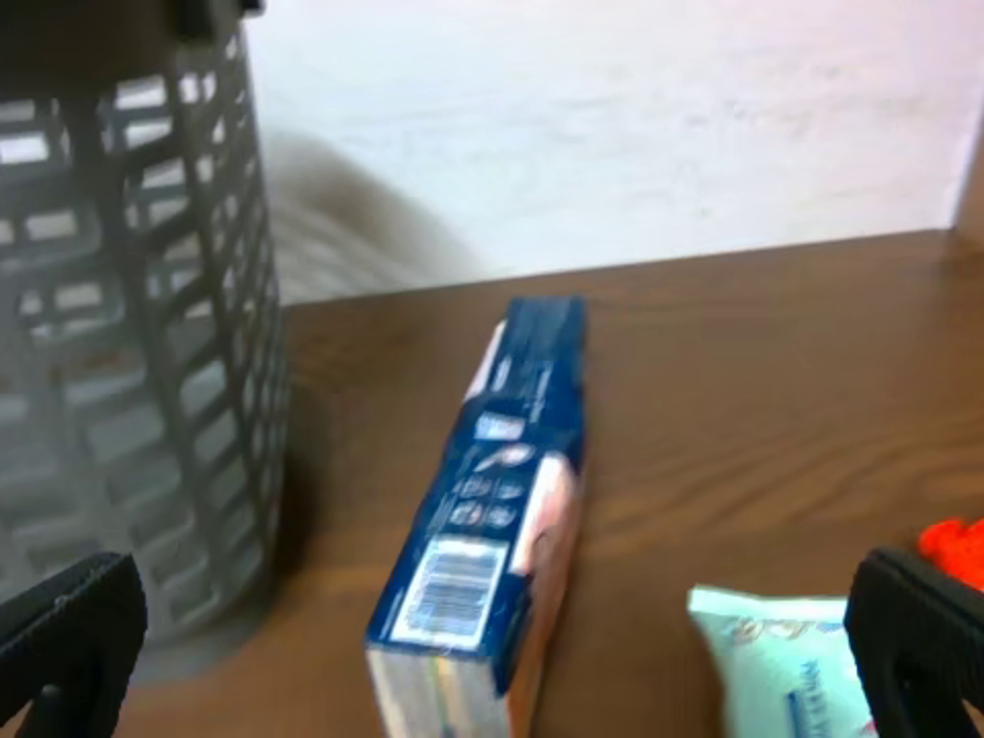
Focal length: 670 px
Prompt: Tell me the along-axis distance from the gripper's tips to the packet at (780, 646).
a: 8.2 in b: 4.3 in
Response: b: 4.3 in

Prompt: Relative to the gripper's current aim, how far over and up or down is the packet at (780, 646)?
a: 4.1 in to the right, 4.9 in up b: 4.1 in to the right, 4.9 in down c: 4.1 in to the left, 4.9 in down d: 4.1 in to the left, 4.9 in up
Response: b: 4.1 in to the right, 4.9 in down

